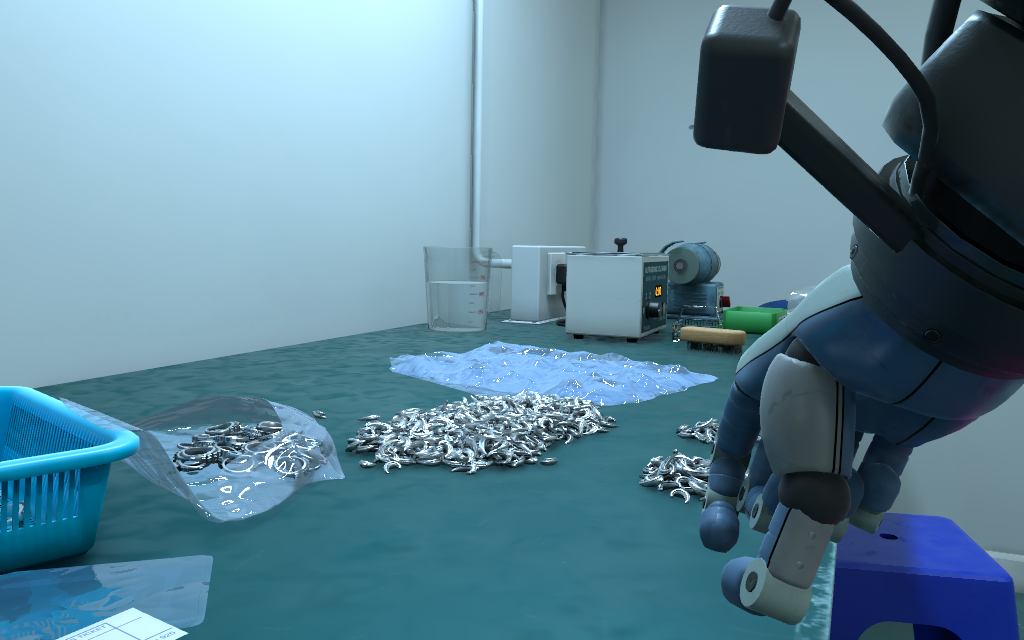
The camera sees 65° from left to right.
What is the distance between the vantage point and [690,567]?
1.256 ft

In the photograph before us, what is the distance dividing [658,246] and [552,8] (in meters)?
0.773

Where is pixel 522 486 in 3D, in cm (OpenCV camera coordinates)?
(0.7, 10.6, 50.6)

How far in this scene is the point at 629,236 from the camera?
249.3cm

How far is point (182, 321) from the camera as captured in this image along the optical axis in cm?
101.1

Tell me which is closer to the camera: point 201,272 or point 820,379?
point 820,379

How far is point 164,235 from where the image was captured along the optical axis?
3.205 feet

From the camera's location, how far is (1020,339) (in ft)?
0.574

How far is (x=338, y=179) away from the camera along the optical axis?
129.3cm

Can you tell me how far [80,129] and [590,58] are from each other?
5.909ft

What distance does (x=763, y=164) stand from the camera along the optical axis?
2.318 m

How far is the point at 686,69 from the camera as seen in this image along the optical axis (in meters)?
2.383

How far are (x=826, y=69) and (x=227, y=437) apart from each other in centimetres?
214.1

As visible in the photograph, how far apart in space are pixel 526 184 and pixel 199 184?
1.094 m

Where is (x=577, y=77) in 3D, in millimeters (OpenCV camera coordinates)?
(190, -705, 2318)

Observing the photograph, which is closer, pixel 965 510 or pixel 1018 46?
pixel 1018 46

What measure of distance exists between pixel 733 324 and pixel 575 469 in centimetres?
96.4

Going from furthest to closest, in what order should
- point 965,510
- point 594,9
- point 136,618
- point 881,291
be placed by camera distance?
point 594,9
point 965,510
point 136,618
point 881,291

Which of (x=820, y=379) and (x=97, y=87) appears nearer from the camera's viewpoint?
(x=820, y=379)

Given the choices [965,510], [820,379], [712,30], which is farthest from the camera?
[965,510]

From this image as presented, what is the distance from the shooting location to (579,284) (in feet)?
4.209

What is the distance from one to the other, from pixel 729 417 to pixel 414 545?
0.189 meters

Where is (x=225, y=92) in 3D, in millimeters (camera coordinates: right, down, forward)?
(-379, -301, 1056)
